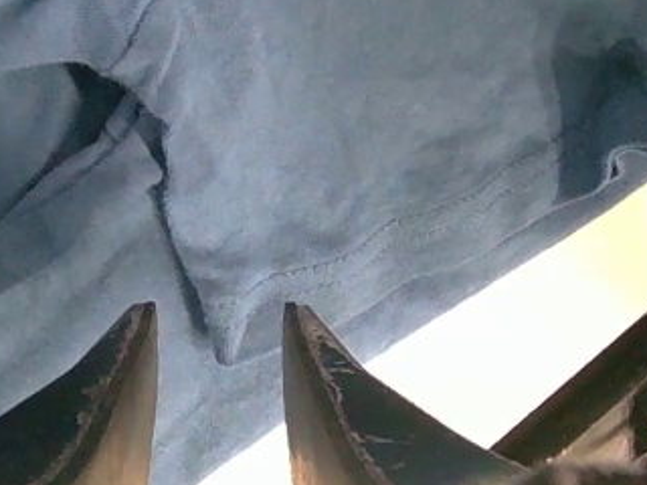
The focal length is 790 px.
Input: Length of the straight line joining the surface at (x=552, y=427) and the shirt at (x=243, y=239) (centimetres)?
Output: 20.4 cm.
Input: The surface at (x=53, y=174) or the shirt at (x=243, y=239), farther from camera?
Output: The shirt at (x=243, y=239).
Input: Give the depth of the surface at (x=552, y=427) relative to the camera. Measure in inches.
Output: 12.8 in.
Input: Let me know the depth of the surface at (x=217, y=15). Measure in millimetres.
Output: 133 mm.
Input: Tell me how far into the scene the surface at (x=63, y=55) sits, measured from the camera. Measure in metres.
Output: 0.121 m.
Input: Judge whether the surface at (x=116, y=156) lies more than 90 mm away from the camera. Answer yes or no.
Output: Yes.
